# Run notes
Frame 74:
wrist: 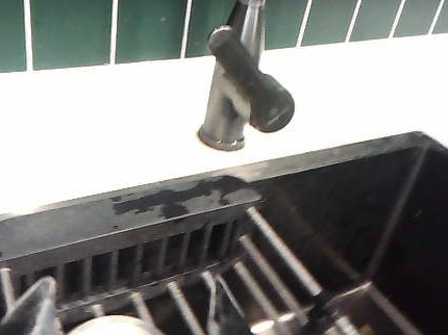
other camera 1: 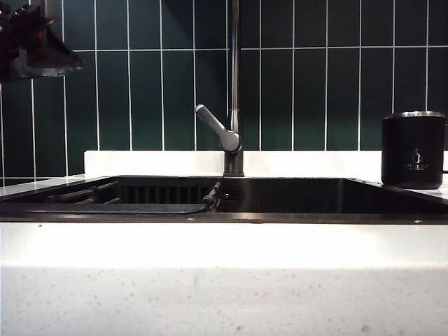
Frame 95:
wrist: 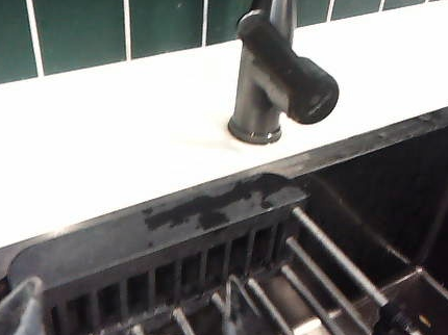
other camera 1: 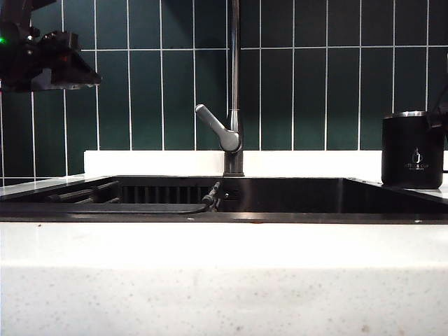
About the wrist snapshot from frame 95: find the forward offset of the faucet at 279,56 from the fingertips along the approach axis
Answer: 257 millimeters
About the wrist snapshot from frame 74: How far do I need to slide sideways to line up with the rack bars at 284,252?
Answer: 86 millimeters right
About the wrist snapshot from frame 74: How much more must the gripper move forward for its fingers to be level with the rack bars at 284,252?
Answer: 190 millimeters
